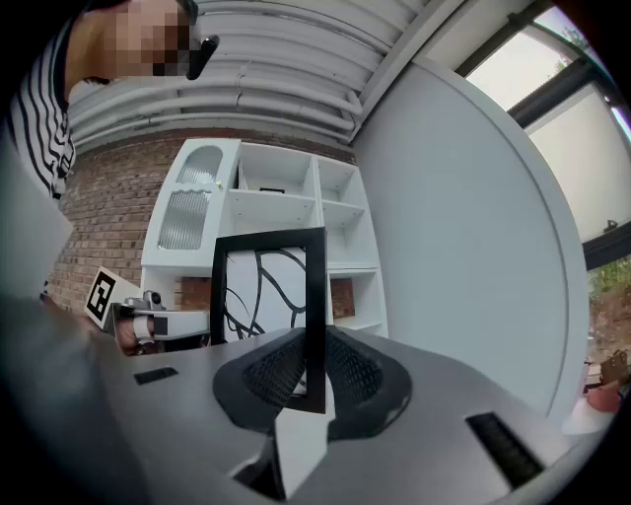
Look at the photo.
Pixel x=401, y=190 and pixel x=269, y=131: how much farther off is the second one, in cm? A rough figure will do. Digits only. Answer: 24
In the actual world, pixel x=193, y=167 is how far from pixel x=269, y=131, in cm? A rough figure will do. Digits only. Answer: 101
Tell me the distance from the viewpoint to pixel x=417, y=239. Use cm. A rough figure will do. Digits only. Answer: 83
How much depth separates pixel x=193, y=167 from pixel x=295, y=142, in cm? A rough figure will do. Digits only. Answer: 71
